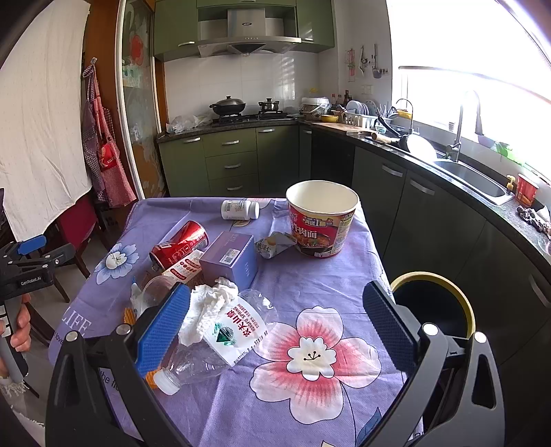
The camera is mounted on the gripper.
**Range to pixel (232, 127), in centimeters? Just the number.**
166.3

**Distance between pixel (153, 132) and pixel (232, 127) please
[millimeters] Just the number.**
717

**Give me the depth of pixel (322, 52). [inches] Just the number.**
67.8

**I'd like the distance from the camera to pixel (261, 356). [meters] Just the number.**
0.238

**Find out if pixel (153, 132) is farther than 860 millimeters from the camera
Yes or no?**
yes

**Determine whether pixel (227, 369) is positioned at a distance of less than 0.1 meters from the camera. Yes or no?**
no

